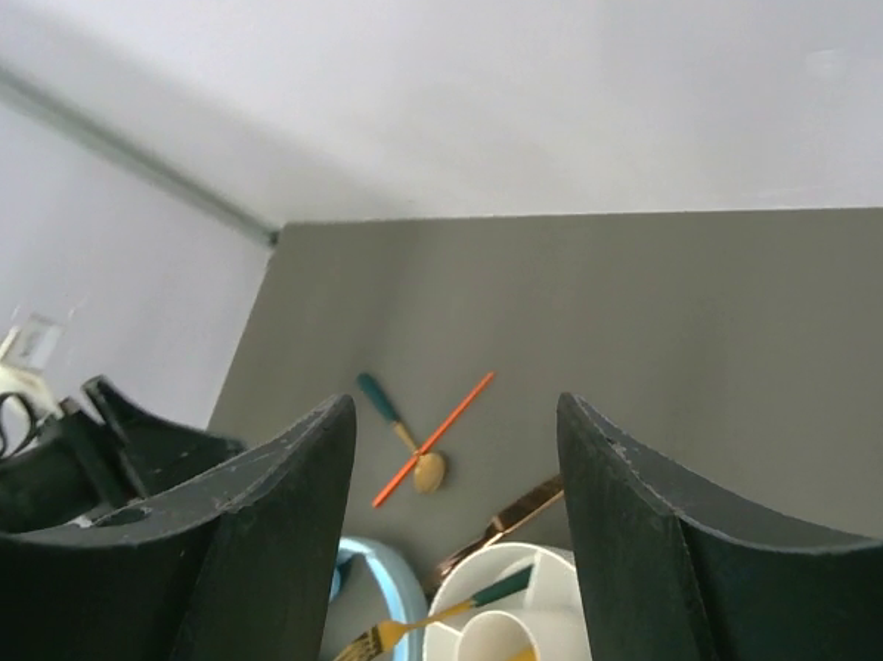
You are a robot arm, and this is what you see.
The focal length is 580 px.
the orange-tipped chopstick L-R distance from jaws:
left: 2.3 centimeters
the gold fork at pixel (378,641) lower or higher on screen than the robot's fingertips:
lower
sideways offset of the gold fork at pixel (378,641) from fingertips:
left: 6.1 centimeters
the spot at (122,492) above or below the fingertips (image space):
below
